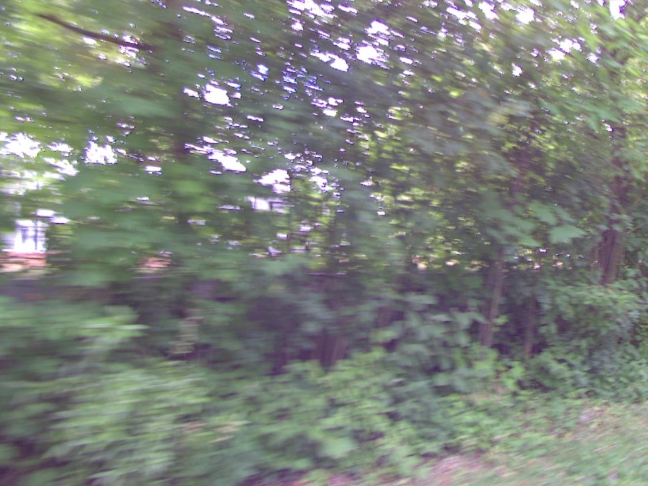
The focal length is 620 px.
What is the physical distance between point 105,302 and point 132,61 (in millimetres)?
1149

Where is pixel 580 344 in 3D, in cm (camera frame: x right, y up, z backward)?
(237, -90, -567)

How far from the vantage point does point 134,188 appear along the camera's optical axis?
276 cm

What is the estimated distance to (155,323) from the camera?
3.34 m

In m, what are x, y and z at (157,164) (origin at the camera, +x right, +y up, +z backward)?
(-0.79, 0.36, -3.00)

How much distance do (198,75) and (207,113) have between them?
33 cm

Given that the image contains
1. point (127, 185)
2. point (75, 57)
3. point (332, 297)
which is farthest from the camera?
point (332, 297)

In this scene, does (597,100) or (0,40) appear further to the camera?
(597,100)

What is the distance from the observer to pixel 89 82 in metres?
2.53

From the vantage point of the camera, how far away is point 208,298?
3.32 m

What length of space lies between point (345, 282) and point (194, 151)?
4.07ft

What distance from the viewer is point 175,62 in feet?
9.26

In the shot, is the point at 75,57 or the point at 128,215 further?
the point at 75,57

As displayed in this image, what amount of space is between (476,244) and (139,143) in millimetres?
2889

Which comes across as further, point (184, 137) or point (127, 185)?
point (184, 137)

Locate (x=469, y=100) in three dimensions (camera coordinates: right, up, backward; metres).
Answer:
(0.85, 0.80, -3.62)

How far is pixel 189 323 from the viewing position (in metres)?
4.01

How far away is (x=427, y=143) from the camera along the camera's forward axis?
3417 millimetres

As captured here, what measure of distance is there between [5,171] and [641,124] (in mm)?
5689

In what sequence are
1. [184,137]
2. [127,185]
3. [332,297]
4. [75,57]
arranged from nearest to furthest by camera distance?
1. [127,185]
2. [75,57]
3. [184,137]
4. [332,297]

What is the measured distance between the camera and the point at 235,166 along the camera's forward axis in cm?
314

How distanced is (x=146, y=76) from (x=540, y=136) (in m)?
3.21

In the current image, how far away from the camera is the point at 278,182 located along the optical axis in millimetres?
3356
